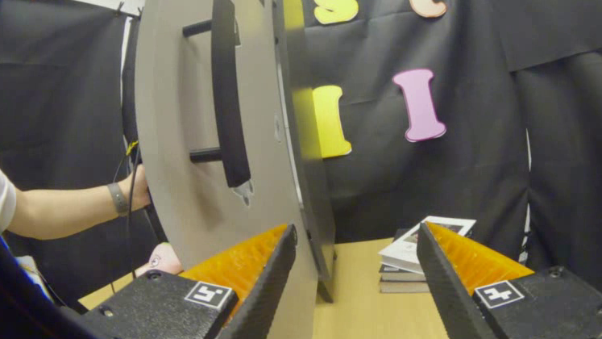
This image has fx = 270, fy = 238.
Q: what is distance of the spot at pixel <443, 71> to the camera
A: 721 millimeters.
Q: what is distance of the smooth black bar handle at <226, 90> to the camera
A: 145 millimeters.
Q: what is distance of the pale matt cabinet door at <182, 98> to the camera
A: 148 millimeters.
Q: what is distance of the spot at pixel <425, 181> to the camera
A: 821 millimeters.
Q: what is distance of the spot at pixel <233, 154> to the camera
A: 149 millimeters.
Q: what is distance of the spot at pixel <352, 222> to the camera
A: 929 millimeters.
